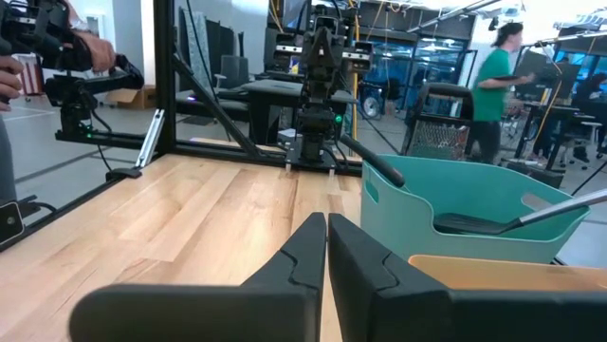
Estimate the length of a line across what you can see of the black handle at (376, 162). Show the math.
Physical size ≈ 11.6 cm
Opposite edges: (343, 135), (403, 184)
Size in pixels = √((403 - 343)² + (184 - 135)²) = 77 px
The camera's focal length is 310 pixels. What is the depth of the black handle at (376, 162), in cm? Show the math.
Distance from the camera = focal length × physical size / size in pixels = 310 × 11.6 / 77 = 46.7 cm
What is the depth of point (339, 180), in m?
0.73
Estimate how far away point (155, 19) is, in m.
0.67
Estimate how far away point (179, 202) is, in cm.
52.8
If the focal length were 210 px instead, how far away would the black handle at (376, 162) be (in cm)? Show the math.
Distance from the camera = focal length × physical size / size in pixels = 210 × 11.6 / 77 = 31.6 cm
